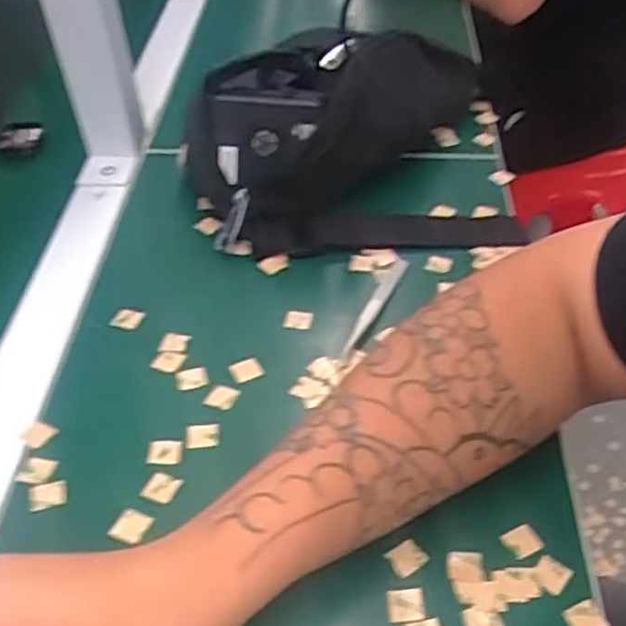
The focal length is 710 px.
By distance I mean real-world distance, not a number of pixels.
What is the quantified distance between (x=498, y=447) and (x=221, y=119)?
0.302 metres

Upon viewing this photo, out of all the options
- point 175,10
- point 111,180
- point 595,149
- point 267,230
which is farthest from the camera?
point 595,149

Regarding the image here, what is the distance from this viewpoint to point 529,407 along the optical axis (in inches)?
13.23

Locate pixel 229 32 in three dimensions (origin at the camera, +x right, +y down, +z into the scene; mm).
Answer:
(-113, -383, 1039)

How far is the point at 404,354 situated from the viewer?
339 mm

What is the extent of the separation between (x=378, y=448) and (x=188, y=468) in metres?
0.125

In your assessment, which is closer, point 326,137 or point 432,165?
point 326,137

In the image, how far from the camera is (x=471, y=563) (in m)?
0.334

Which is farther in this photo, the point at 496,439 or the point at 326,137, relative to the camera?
the point at 326,137

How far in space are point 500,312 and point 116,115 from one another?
1.798ft

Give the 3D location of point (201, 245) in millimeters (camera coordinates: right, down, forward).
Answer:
(-80, -47, 528)

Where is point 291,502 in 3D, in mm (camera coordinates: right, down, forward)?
(-9, 79, 291)

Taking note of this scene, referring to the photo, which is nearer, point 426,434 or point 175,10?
point 426,434

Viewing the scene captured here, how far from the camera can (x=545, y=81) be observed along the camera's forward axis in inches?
43.31

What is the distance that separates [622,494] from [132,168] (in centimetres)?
102.8

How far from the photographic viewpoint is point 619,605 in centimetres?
51.2

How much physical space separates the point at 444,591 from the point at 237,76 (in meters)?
0.414

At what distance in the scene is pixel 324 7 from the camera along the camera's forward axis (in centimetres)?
112.0

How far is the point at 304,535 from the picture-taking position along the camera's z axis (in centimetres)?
28.9

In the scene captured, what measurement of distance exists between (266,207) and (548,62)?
73.1 cm

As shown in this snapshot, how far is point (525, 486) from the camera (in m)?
0.355

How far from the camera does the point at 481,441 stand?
0.326 m

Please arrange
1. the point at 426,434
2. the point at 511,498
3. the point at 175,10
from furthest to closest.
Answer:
the point at 175,10
the point at 511,498
the point at 426,434
